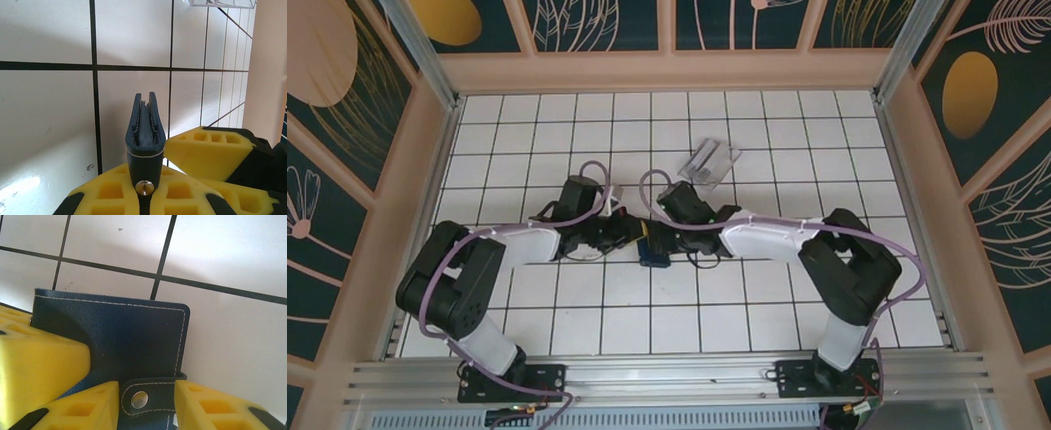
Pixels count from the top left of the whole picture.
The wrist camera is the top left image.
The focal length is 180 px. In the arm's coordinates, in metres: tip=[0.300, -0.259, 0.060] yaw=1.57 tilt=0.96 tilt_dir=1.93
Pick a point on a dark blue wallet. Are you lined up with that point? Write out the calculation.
Dark blue wallet: pixel (144, 130)
Where the gripper would land if lowered vertically: (88, 150)
Gap right in the image ≈ -0.011 m (measured parallel to the ground, though from here the point appears right of the landing spot)
Gap up in the image ≈ 0.028 m
Image right, in the arm's axes = (cos(yaw), sin(yaw)) = (cos(1.57), sin(1.57)) = (0.001, 1.000)
Image up, in the arm's axes = (-sin(yaw), cos(yaw)) = (-1.000, 0.001)
Move = gap right * image right + gap up * image up = -0.011 * (0.001, 1.000) + 0.028 * (-1.000, 0.001) = (-0.028, -0.011) m
Goal = tip + move = (0.300, -0.259) + (-0.028, -0.011) = (0.272, -0.270) m
Distance to move = sqrt((-0.028)^2 + (-0.011)^2) = 0.030 m
Lined up (within 0.02 m)? 0.030 >= 0.02, so no
